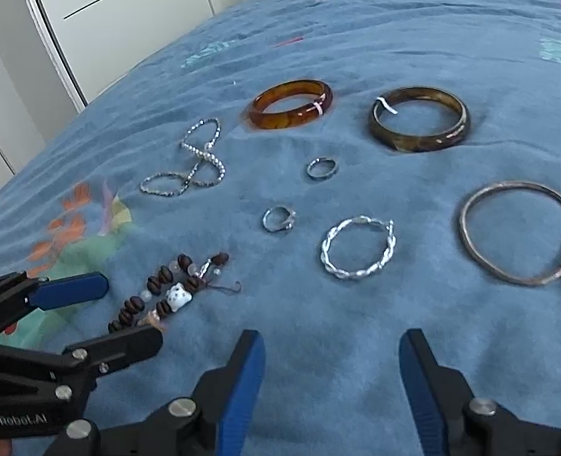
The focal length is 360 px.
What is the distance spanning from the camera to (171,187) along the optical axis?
0.285m

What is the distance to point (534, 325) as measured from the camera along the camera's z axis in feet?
0.397

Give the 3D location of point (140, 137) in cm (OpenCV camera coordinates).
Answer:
(-15.8, -10.1, 37.5)

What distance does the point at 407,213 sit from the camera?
18.9cm

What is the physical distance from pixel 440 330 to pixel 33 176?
1.934ft

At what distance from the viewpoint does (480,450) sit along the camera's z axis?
5.8cm

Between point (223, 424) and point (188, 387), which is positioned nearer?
point (223, 424)

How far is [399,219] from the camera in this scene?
18.8 centimetres

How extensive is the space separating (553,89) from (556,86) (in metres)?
0.011

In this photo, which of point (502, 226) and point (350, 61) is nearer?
point (502, 226)

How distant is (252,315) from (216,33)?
67.3 cm

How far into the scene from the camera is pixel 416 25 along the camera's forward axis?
0.410 metres

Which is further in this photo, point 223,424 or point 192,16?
point 192,16

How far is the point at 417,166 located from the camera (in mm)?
211

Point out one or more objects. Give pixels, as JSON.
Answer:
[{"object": "dark brown bangle", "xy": [420, 119]}, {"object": "thin silver bangle", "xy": [521, 232]}, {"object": "twisted silver hoop", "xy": [357, 247]}, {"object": "amber bangle", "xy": [289, 104]}]

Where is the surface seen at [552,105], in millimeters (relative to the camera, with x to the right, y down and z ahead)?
(212, -103, 217)

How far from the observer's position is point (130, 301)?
209mm

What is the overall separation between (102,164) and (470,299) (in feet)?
1.226
